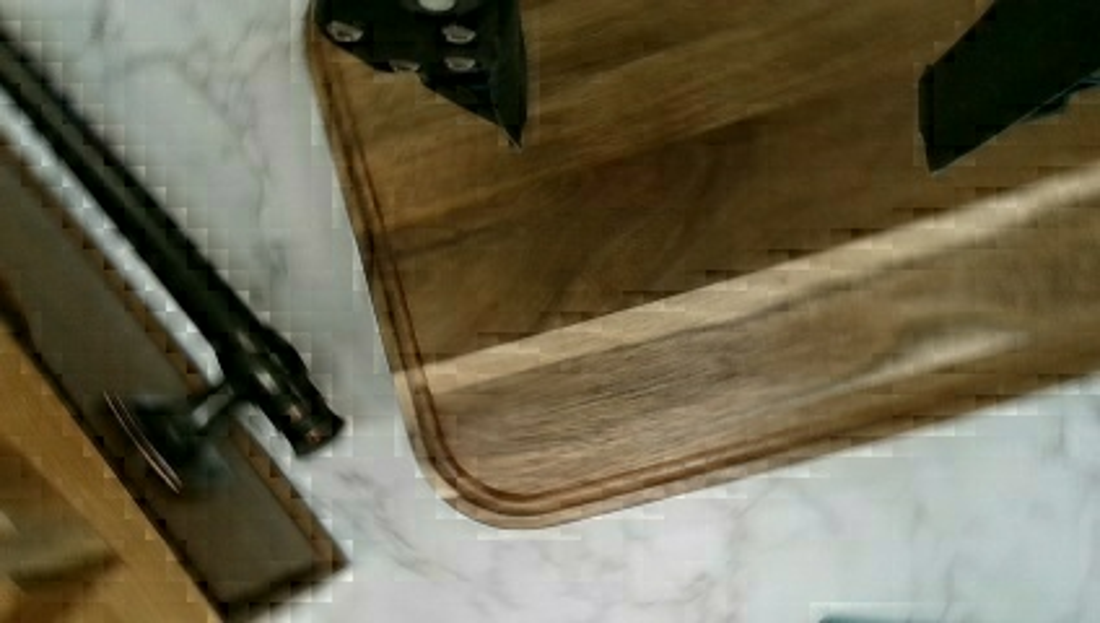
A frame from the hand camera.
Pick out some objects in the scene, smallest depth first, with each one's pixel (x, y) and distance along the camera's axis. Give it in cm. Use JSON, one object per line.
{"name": "black metal handle", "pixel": [263, 369], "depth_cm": 31.8}
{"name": "wooden drawer", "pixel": [245, 543], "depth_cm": 31.9}
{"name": "wooden cutting board", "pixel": [719, 245], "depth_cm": 38.8}

